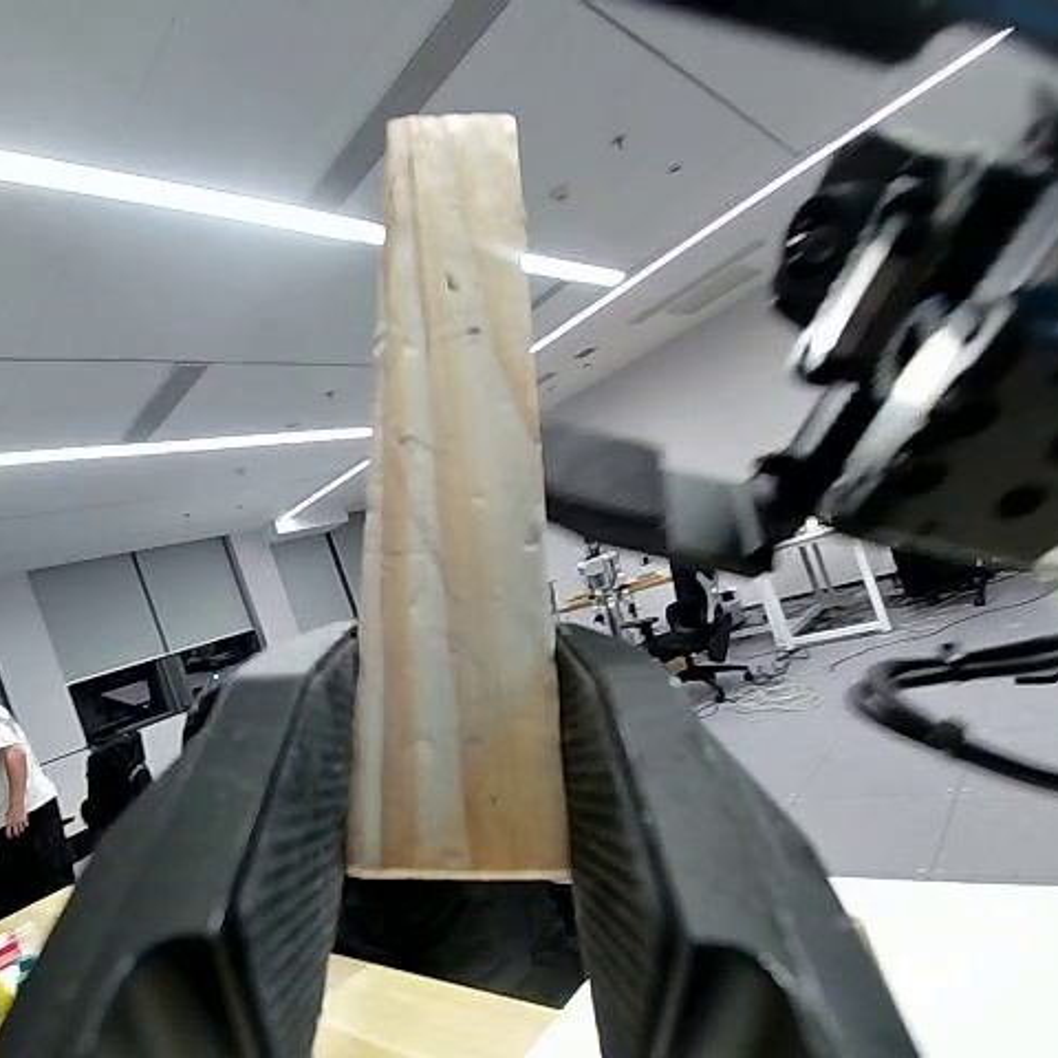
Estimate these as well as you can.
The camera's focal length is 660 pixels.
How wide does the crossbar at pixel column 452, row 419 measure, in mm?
26 mm

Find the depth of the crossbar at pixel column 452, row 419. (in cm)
10.0 cm

